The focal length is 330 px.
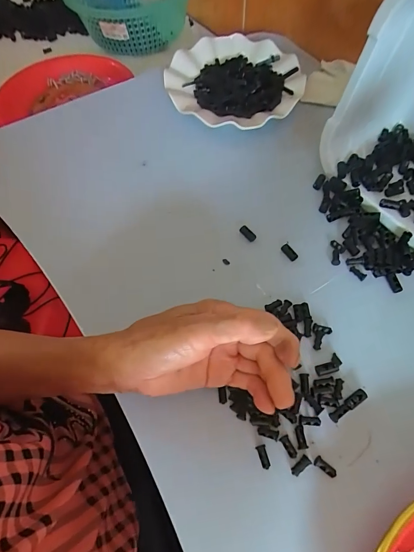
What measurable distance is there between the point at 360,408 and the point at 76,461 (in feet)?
0.847

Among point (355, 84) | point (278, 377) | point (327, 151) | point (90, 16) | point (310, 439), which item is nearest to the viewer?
point (278, 377)

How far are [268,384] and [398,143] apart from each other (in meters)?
0.332

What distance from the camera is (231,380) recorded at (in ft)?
0.846

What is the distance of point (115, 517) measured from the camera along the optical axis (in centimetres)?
32.9

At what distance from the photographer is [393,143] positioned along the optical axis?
15.13 inches

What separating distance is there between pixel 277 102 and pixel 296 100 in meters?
0.022

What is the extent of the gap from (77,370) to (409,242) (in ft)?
1.072

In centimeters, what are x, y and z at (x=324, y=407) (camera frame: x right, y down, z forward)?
(9.4, 10.6, 26.6)

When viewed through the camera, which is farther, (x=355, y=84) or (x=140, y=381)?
(x=355, y=84)

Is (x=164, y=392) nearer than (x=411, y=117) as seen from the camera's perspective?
Yes

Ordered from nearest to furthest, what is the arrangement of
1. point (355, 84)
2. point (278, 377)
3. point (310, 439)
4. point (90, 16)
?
point (278, 377) < point (310, 439) < point (355, 84) < point (90, 16)

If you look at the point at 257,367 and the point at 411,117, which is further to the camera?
the point at 411,117

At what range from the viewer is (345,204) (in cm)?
35.6

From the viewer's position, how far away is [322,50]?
0.611 m

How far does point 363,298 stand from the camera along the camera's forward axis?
31.4cm

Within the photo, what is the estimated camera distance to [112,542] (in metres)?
0.306

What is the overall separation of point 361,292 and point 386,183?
0.427ft

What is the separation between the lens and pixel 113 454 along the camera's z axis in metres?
0.375

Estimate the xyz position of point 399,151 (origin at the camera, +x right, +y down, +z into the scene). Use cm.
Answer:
(22.2, -14.3, 37.9)

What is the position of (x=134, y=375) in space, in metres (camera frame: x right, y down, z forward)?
(-0.050, 0.068, 0.228)

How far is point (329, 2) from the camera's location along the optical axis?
1.687ft

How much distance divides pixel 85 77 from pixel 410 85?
53.6 centimetres
